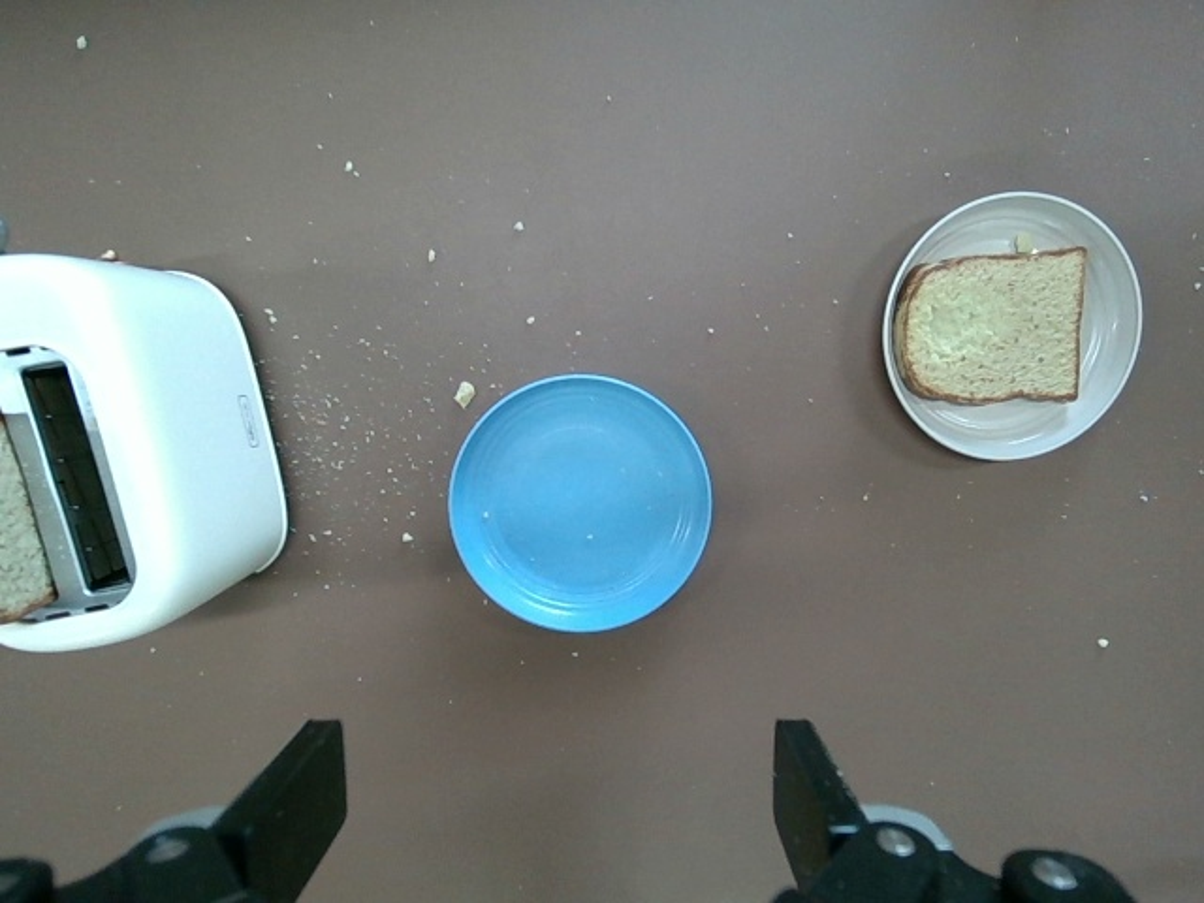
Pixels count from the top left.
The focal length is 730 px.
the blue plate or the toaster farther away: the blue plate
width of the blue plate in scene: 197 mm
